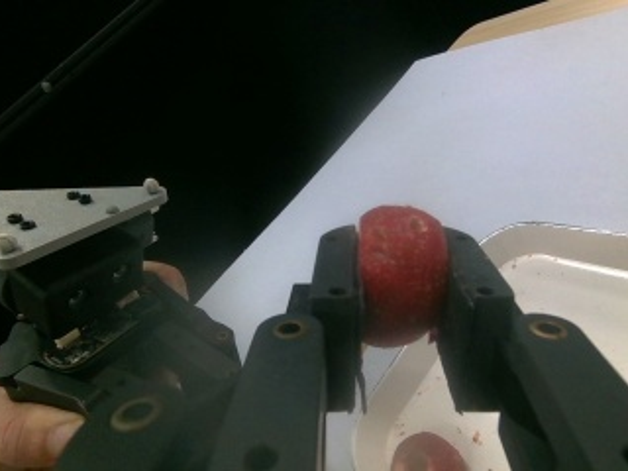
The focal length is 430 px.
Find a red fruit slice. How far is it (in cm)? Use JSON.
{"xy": [403, 242], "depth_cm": 8.9}
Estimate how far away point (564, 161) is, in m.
0.263
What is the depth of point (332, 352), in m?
0.077
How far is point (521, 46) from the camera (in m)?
0.400
